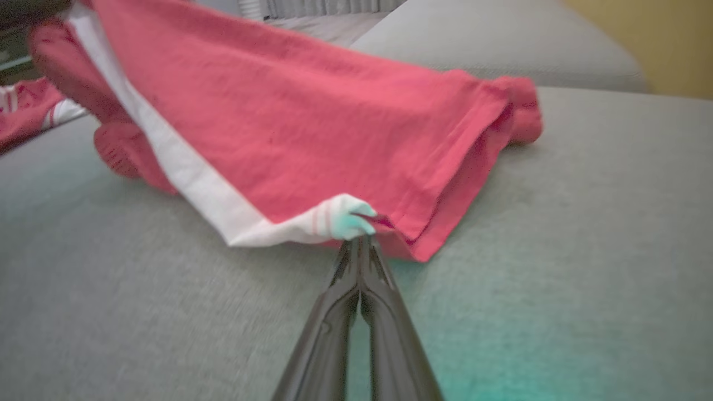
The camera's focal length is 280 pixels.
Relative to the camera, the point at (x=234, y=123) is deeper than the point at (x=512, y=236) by 30 mm.
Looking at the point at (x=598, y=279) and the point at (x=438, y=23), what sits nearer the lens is the point at (x=598, y=279).
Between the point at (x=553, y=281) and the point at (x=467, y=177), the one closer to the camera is the point at (x=553, y=281).
